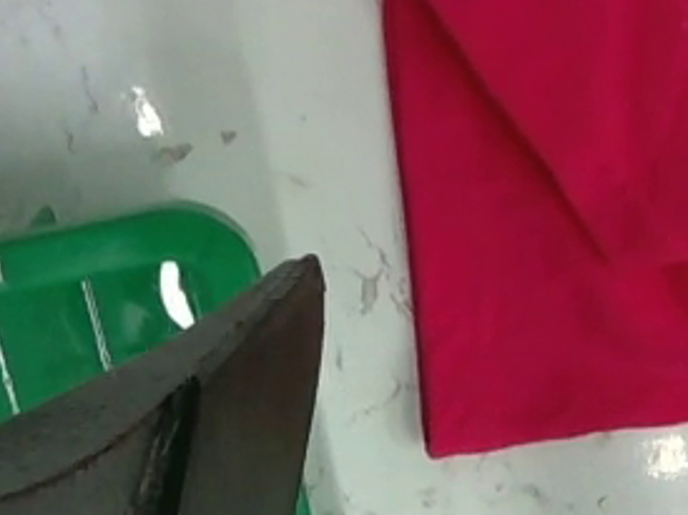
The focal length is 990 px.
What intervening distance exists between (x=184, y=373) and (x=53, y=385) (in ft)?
0.660

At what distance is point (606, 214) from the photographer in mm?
283

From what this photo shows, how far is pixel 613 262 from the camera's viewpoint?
287mm

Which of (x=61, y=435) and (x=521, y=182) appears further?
(x=521, y=182)

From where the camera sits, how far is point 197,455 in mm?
98

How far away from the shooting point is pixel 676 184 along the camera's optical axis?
27.7 cm

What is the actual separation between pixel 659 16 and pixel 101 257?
161mm

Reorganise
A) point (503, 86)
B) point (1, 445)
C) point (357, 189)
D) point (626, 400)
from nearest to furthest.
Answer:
point (1, 445) < point (503, 86) < point (357, 189) < point (626, 400)

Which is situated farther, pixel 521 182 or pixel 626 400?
pixel 626 400

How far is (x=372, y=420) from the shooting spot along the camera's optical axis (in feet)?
1.006

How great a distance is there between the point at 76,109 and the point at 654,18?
16.0cm

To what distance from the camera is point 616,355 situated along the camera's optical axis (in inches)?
12.02

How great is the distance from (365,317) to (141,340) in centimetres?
6.2

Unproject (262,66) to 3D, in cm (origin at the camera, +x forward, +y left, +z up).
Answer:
(27.5, 2.2, 5.3)

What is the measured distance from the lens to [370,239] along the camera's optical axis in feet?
0.955

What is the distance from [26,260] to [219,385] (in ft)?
0.426

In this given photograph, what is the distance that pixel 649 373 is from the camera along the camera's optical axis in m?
0.307

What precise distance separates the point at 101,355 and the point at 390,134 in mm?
100

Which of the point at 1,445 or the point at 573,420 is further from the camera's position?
the point at 573,420

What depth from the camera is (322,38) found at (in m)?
0.274

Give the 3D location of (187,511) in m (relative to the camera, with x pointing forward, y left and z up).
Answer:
(0.096, 0.014, -0.023)

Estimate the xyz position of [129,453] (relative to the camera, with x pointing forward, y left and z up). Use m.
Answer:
(0.085, 0.017, -0.015)

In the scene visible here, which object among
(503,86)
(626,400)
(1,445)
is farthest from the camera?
(626,400)
